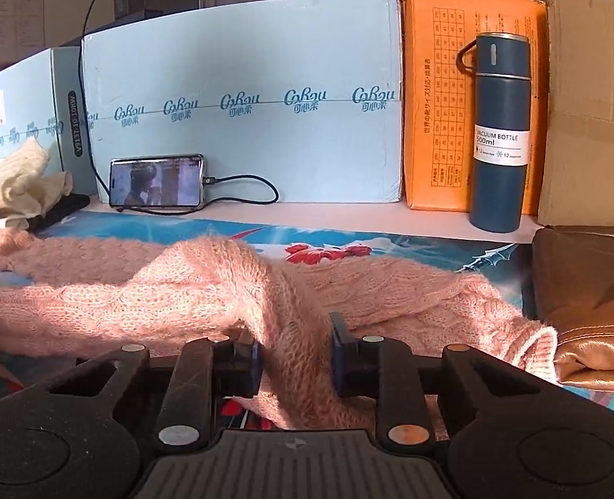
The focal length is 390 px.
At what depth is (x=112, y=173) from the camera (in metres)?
0.533

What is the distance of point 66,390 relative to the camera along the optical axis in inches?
2.65

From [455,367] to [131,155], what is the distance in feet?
1.850

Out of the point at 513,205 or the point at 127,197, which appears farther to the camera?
the point at 127,197

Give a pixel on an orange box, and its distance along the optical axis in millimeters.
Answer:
[442,99], 429 millimeters

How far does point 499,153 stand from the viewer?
37.8 centimetres

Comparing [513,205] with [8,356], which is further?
[513,205]

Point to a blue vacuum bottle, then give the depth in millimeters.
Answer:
(499, 130), 369 millimeters

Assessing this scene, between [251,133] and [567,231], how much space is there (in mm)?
401

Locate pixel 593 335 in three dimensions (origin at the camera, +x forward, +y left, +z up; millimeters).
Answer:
(171, -160, -50)

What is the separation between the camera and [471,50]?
0.397 meters

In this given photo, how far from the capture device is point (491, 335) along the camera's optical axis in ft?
0.697

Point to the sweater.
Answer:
(180,292)

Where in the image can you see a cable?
(211, 180)

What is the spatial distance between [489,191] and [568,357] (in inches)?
10.50

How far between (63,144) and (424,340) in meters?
0.629

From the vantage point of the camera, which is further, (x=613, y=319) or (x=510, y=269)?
(x=510, y=269)

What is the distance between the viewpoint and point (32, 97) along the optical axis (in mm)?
532

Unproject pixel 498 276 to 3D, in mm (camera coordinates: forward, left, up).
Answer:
(314, -168, -26)

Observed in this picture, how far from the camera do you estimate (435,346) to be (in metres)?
0.211

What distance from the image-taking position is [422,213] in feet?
1.583
